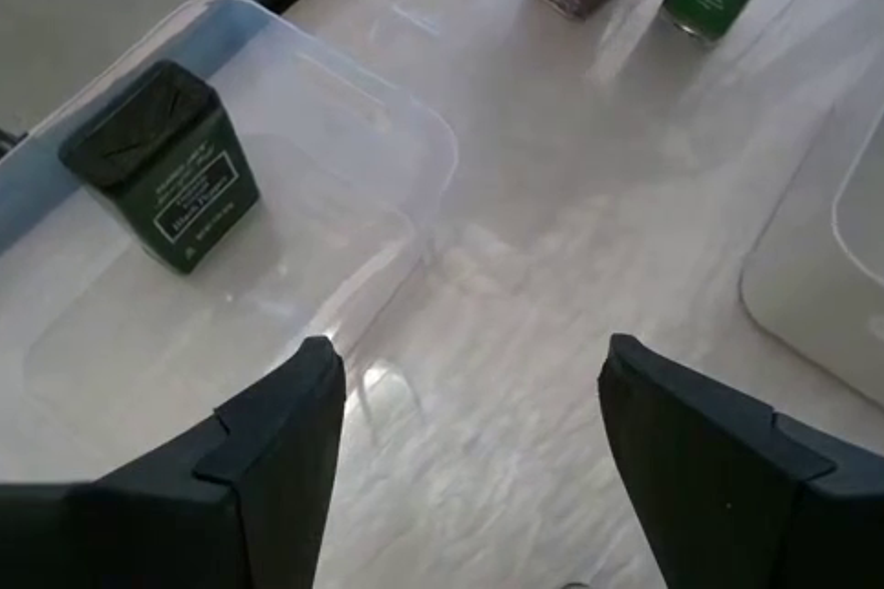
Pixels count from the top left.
Q: Measure the width of the black boxy spice near <163, 165> from the image.
A: It's about 0.056 meters across.
Q: How far away from the viewer does the black boxy spice near <163, 165> sit?
A: Estimated at 0.226 meters.
